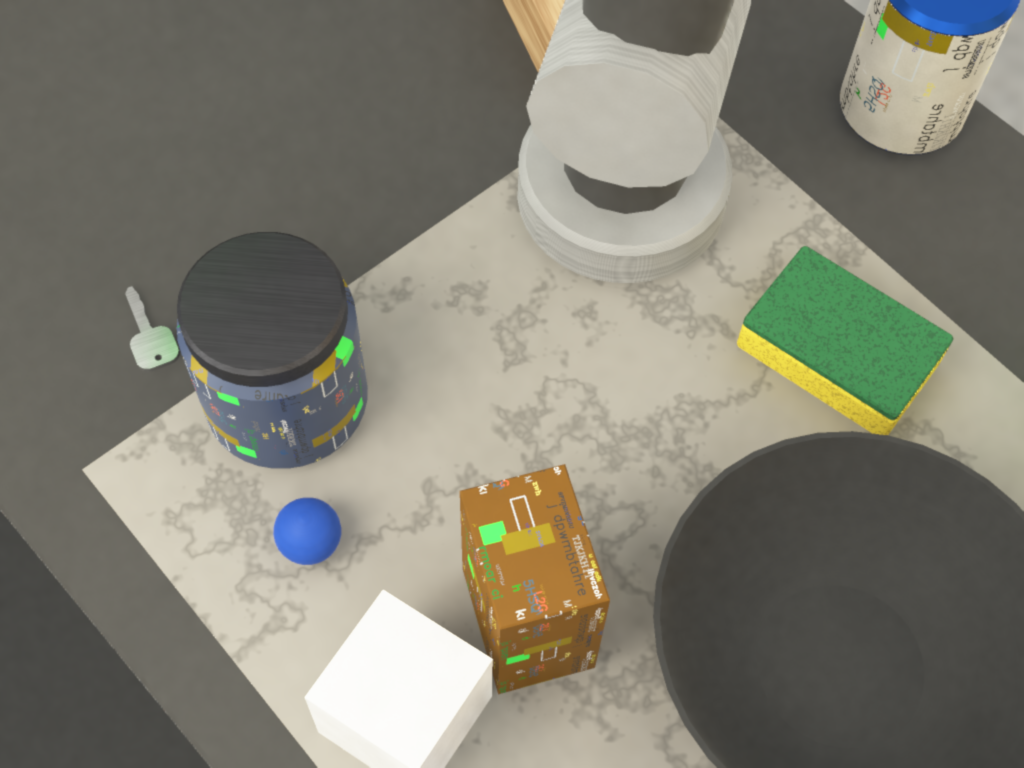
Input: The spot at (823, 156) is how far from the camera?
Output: 84.8 cm.
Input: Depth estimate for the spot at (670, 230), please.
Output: 77.9 cm.
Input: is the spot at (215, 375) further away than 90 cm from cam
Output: No.
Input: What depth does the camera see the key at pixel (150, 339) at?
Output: 77.9 cm.
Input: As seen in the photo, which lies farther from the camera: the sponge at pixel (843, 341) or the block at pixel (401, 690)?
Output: The sponge.
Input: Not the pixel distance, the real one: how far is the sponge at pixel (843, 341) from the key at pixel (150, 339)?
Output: 36.6 cm.
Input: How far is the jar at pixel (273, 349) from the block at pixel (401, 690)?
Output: 16.4 cm.
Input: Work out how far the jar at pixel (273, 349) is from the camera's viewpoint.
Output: 66.5 cm.
